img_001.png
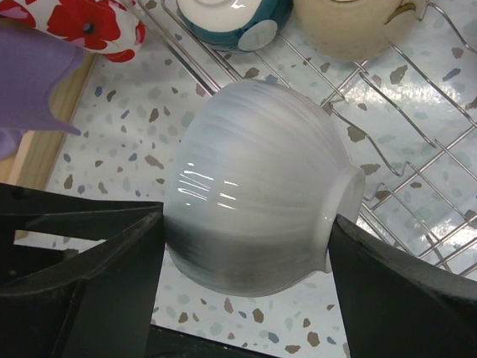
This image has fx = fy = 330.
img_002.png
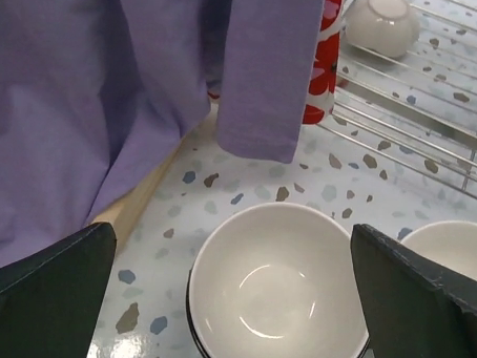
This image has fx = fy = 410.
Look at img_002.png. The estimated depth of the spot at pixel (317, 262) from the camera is 296 millimeters.
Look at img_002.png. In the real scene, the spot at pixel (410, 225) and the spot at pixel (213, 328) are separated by 243 millimeters, point to point.
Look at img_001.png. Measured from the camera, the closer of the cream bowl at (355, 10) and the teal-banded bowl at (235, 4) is the cream bowl.
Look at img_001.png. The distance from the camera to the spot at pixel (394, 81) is 318 millimeters.
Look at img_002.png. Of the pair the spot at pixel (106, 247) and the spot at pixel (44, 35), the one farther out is the spot at pixel (44, 35).
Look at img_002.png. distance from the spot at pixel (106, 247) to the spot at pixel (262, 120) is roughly 160 millimeters
